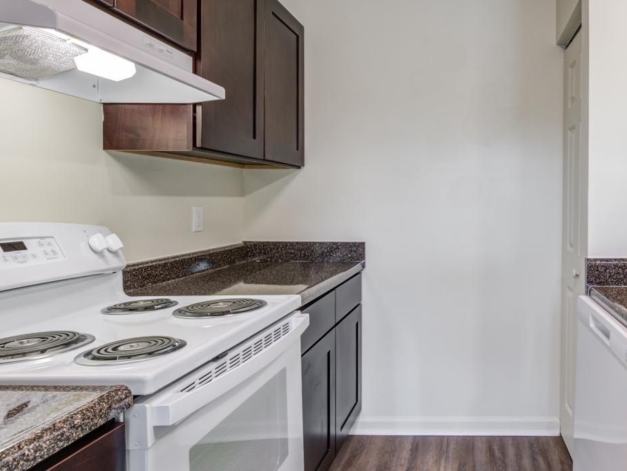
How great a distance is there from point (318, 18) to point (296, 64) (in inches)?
12.3

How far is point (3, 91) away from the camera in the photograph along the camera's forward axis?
4.53 ft

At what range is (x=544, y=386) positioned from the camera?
2202 millimetres

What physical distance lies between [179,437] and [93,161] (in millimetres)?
1009

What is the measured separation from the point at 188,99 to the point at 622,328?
136 cm

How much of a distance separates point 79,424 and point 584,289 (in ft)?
4.94

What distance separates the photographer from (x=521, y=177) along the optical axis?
2.18 meters

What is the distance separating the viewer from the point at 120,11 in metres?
1.28

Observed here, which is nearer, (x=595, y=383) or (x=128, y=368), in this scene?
(x=128, y=368)

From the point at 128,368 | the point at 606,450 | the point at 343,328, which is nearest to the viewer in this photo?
the point at 128,368

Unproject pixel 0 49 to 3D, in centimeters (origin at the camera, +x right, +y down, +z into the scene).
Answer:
(-58, -36, 110)

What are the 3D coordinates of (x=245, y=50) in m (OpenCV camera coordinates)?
(-0.22, -0.66, 1.83)

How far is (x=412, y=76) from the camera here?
2318 millimetres

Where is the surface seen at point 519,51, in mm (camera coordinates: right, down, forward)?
(997, -892, 2163)

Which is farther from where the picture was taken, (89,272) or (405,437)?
(405,437)

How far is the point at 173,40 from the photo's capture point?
147 cm

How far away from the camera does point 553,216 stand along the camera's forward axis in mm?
2143

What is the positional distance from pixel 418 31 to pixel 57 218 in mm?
1718

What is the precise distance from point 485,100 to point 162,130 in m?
1.46

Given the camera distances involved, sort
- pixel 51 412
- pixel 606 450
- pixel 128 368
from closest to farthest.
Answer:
pixel 51 412
pixel 128 368
pixel 606 450

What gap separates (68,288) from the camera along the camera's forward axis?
1.46m

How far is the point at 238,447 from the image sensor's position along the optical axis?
1141 mm

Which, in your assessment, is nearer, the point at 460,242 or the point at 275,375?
the point at 275,375
